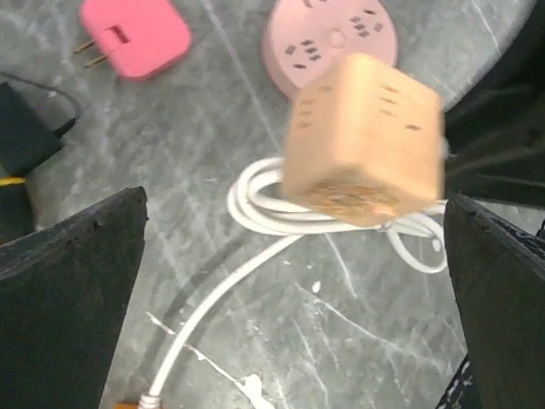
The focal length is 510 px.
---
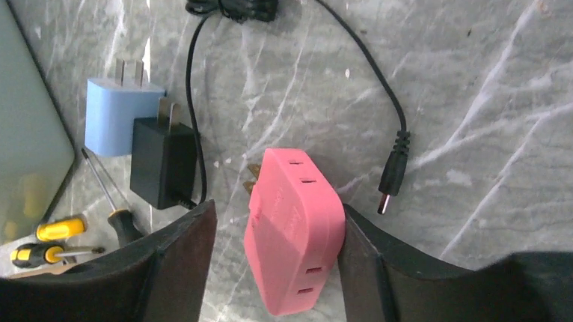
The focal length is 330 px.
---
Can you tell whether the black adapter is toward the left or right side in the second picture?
Left
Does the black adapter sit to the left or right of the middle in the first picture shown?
Left
